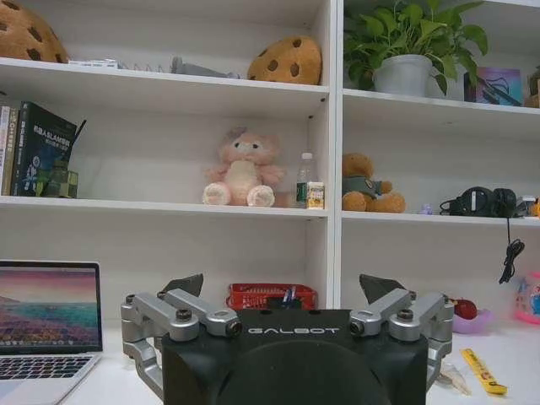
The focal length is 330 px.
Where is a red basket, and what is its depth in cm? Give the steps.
Location: (246, 295)
Edge pixels: (229, 296), (315, 296)
Size in the image = 315 - 229 = 86 px
True size ~ 24.3 cm
Depth = focal length * true size / size in the image = 330 * 24.3 / 86 = 93.2 cm
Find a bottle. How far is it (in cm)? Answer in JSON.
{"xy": [306, 172], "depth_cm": 98.9}
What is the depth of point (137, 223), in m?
1.050
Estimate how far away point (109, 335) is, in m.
0.865
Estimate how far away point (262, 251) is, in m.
1.093
